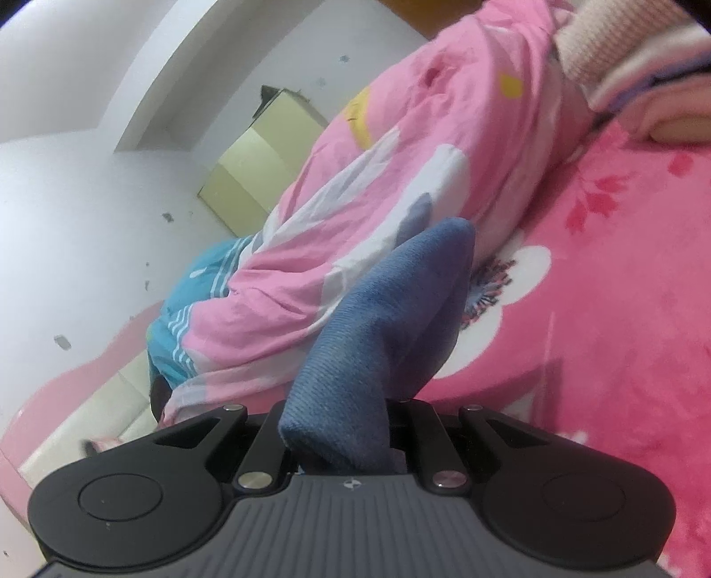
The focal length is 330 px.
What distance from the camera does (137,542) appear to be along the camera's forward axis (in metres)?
0.032

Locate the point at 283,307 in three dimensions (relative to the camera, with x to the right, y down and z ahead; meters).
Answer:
(-0.095, 0.005, 0.450)

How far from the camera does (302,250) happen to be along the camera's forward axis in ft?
1.681

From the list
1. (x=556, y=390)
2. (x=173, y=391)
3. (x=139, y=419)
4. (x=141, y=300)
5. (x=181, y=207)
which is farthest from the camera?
(x=181, y=207)

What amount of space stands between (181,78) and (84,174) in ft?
3.941

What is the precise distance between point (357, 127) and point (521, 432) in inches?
22.47

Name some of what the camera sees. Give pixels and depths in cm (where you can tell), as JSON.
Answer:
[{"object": "turquoise striped cloth", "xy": [187, 320], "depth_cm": 62.4}, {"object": "blue garment", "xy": [391, 320]}]

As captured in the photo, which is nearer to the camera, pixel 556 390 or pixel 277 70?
pixel 556 390

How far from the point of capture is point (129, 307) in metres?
1.389

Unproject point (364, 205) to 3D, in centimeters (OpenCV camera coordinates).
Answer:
(1.9, -14.9, 48.4)

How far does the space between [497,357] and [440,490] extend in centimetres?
25.2

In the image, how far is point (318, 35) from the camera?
6.572 feet

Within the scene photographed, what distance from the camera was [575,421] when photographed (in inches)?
6.08

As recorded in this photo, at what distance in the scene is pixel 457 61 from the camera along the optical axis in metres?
0.455

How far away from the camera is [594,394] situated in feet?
0.513

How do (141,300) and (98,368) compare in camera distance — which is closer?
(98,368)

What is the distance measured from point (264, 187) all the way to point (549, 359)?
2.314m

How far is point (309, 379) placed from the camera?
74 mm
